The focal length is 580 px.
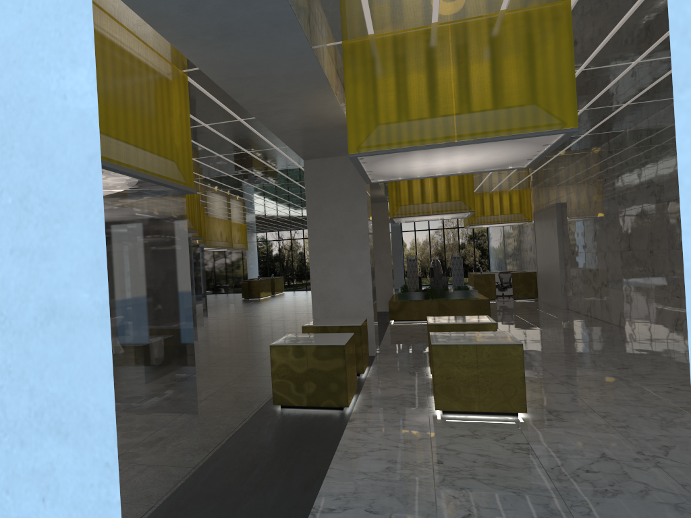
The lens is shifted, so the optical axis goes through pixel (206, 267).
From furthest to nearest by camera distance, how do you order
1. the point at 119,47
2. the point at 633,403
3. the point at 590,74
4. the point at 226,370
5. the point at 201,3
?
the point at 226,370, the point at 590,74, the point at 633,403, the point at 119,47, the point at 201,3

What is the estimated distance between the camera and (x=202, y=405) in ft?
34.9

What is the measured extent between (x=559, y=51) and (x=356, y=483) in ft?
21.1

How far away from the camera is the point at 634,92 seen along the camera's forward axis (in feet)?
41.6

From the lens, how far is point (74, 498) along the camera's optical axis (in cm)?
90

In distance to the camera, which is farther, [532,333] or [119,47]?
[532,333]

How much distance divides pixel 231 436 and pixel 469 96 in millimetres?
6067

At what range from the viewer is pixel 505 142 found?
8.52m

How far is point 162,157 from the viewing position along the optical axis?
891 cm

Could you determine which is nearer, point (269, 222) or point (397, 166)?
point (397, 166)

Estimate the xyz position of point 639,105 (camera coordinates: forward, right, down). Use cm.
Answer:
(1386, 1046, -391)

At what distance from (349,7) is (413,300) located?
17215 millimetres

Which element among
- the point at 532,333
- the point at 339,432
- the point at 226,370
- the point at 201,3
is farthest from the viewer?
the point at 532,333

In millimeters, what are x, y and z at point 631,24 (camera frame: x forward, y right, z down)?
(8793, 6524, -3714)

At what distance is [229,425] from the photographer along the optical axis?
30.1 ft

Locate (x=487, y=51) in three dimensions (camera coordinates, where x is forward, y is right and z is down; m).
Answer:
(8.21, 4.03, -3.08)

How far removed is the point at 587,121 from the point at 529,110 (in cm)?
935

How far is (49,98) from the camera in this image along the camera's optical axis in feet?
2.96

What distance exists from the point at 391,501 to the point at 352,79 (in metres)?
6.05

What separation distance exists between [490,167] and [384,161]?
272cm

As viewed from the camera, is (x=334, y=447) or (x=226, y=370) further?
(x=226, y=370)

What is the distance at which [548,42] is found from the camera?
7.95 metres

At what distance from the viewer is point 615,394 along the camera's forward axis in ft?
32.4
